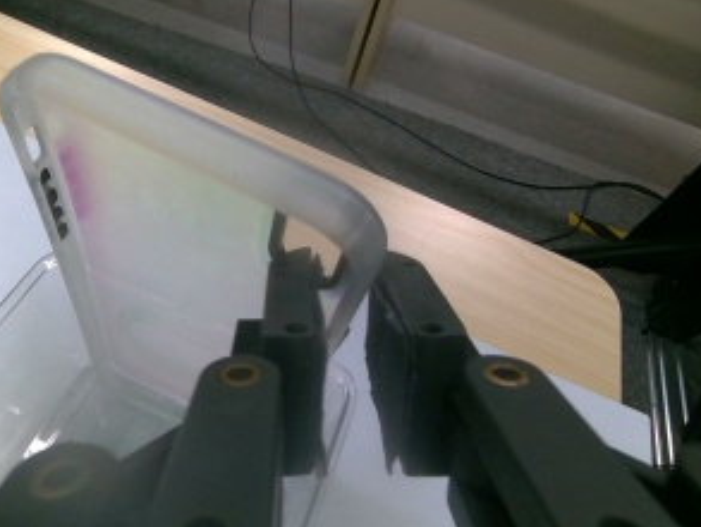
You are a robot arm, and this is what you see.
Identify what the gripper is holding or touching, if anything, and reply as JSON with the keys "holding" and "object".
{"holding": true, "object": "translucent phone case"}
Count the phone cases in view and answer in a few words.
One phone case
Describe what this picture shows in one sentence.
A dark robotic gripper holds a translucent phone case above a clear plastic container on a white surface, with a light wooden board and cables on a grey floor beyond.
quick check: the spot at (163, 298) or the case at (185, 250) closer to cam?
case at (185, 250)
